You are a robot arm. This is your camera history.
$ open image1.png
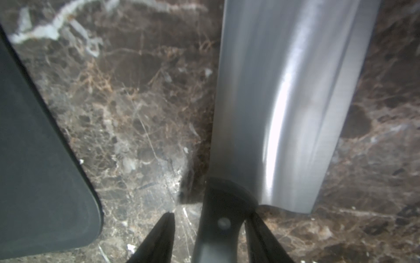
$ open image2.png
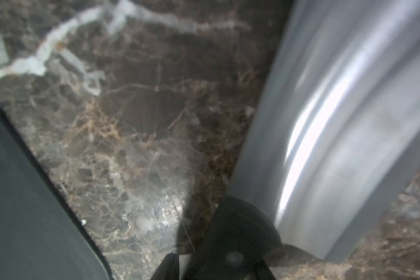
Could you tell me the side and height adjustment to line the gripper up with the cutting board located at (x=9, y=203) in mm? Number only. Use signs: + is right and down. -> -109, -26
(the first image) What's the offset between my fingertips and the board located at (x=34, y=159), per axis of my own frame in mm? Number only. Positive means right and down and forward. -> -121, -27, 20
